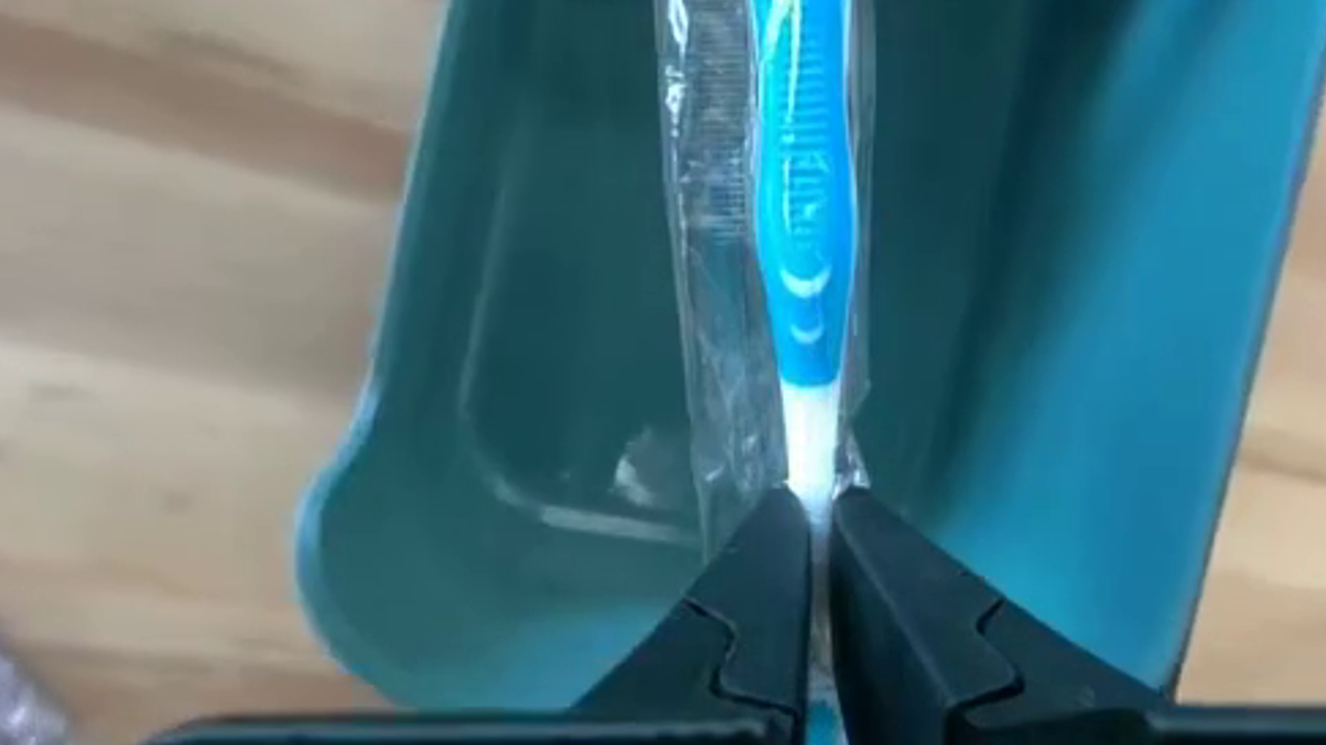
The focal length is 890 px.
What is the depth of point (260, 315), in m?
0.180
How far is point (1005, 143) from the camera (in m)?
0.218
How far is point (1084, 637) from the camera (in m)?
0.164
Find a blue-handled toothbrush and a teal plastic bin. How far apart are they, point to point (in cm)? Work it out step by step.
Blue-handled toothbrush: pixel (811, 167), depth ~ 10.2 cm
Teal plastic bin: pixel (1109, 9), depth ~ 20.0 cm
Offset in the image plane ~ 9.5 cm
Depth offset = 20.0 - 10.2 = 9.8 cm
Total distance = sqrt(offset in the image plane**2 + depth offset**2) = sqrt(9.5**2 + 9.8**2) = 13.6 cm
